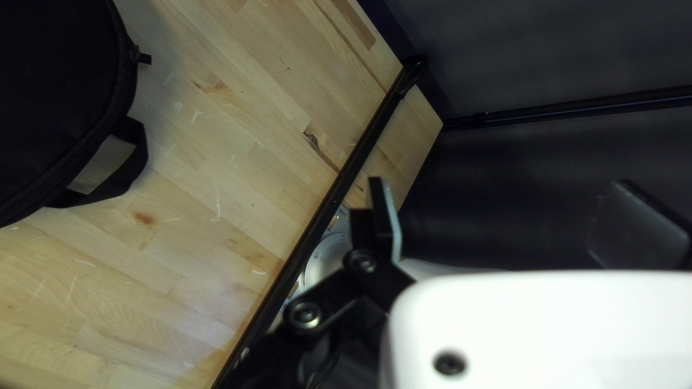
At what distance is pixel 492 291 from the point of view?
0.249 ft

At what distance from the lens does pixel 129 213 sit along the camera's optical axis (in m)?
0.423

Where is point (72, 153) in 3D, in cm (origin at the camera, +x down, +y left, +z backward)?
(-3.3, 24.8, -35.0)

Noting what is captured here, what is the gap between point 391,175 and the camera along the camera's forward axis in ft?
2.251

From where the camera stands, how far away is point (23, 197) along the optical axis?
1.096 feet

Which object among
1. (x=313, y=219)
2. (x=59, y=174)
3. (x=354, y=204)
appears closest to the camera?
(x=59, y=174)

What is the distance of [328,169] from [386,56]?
0.772 feet

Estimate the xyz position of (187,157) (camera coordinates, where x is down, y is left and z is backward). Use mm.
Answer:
(-38, 186, -460)

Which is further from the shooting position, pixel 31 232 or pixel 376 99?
pixel 376 99

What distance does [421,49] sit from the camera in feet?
2.734

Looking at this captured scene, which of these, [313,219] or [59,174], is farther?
[313,219]

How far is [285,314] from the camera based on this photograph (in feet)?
0.310

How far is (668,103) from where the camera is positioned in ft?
2.083

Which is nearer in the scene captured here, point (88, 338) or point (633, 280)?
point (633, 280)

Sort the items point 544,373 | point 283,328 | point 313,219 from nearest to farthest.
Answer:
point 544,373, point 283,328, point 313,219

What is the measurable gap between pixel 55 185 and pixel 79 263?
9.7cm

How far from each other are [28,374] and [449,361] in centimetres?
47.4

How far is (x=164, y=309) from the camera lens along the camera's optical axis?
45.0 centimetres

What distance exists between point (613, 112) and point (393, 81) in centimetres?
41.4

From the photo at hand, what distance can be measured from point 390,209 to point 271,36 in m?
0.471

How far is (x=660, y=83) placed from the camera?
632 millimetres

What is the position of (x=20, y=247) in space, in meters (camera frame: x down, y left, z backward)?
(0.057, 0.309, -0.365)

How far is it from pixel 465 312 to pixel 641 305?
0.034 metres
